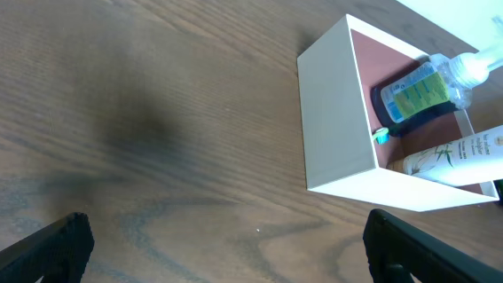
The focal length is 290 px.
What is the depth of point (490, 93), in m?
0.664
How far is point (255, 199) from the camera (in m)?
0.290
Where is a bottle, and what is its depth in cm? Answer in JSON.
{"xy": [412, 98], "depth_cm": 37.5}
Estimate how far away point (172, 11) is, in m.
0.341
